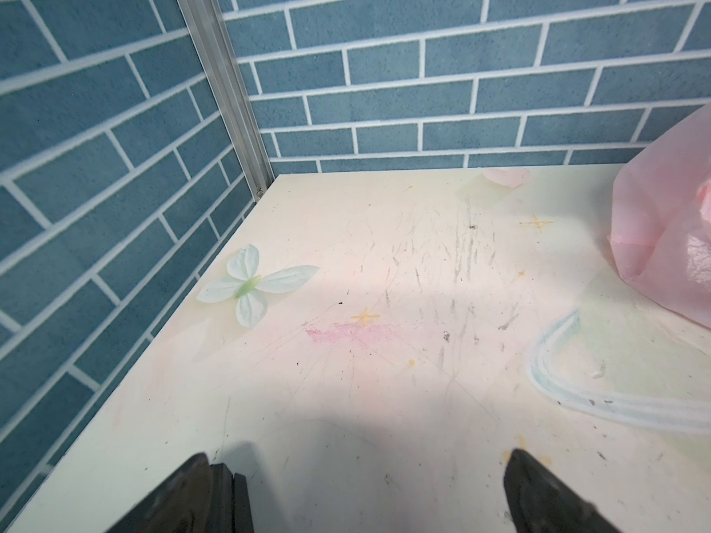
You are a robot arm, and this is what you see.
Q1. Quick one: depth of the spot at pixel (x=549, y=240)? Measure in centimetres. Round it.
A1. 28 cm.

Q2. farther from camera: the spot at pixel (x=601, y=396) than the spot at pixel (x=347, y=57)? Reply YES or NO.
A2. NO.

Q3. Work out how far the spot at pixel (x=316, y=352) is from the camera's viewpoint. Measure in centimetres. Round it.
A3. 22 cm.

Q4. If I drew a straight line from the spot at pixel (x=181, y=495) to the spot at pixel (x=205, y=225), how long would it be? Measure in centimetres. Round it.
A4. 36 cm.

Q5. Can you tell me which is farther away, the spot at pixel (x=181, y=495) or the spot at pixel (x=394, y=73)?
A5. The spot at pixel (x=394, y=73).

Q6. Would you say the spot at pixel (x=205, y=225) sits under 80 cm away from the camera? Reply YES or NO.
A6. YES.

